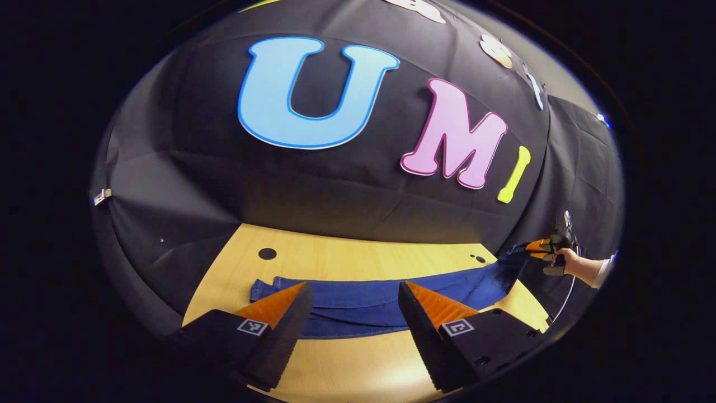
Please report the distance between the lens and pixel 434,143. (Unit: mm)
403 millimeters
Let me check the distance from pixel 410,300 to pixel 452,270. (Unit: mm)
581 millimeters
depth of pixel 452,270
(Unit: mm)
561 millimeters
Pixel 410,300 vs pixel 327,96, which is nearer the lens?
pixel 410,300
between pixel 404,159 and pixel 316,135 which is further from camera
pixel 404,159
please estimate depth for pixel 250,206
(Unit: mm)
448 millimeters
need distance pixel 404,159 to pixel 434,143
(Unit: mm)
98 millimeters
